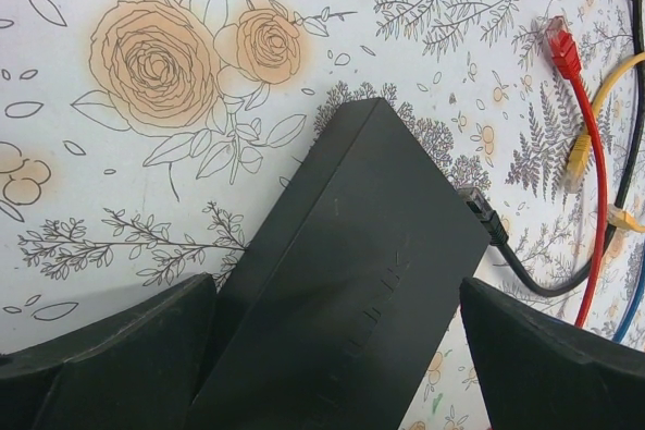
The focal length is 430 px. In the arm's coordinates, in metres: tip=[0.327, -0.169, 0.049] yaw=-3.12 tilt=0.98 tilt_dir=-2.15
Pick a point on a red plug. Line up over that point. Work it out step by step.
Red plug: at (561, 45)
Going straight down, the gripper lands at: (327, 283)
Error right in the picture ≈ 0.181 m
Error up in the picture ≈ 0.119 m
Picture right, in the arm's axes = (cos(yaw), sin(yaw)) = (cos(-3.12), sin(-3.12)) = (-1.000, -0.022)
Picture up, in the arm's axes = (-sin(yaw), cos(yaw)) = (0.022, -1.000)
Move = error right * picture right + error up * picture up = 0.181 * (-1.000, -0.022) + 0.119 * (0.022, -1.000) = (-0.178, -0.123) m
Goal = tip + move = (0.327, -0.169) + (-0.178, -0.123) = (0.149, -0.292) m
Distance to move = sqrt((-0.178)^2 + (-0.123)^2) = 0.216 m
Lined up before moving (within 0.02 m)? 0.216 >= 0.02, so no
